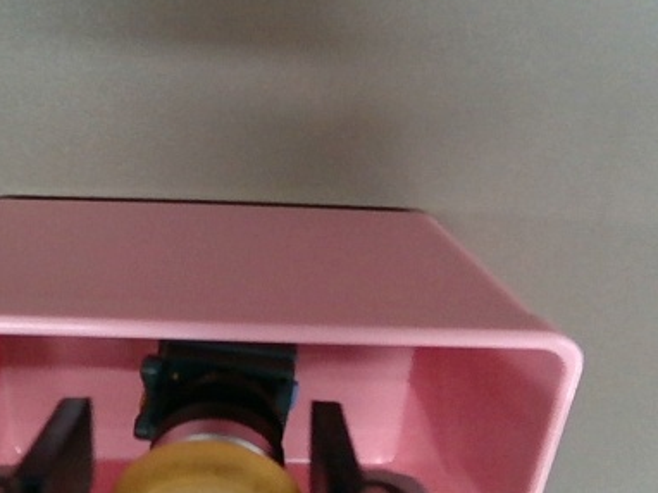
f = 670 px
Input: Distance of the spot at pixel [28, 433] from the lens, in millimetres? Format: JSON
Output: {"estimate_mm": 208}
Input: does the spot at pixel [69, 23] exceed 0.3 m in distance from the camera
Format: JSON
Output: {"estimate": false}
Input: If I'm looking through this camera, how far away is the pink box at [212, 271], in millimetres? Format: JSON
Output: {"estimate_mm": 144}
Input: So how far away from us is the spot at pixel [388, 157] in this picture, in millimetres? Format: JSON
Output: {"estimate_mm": 186}
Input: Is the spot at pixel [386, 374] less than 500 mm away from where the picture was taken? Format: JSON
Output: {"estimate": true}
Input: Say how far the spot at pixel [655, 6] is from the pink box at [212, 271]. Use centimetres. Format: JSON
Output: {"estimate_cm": 13.3}
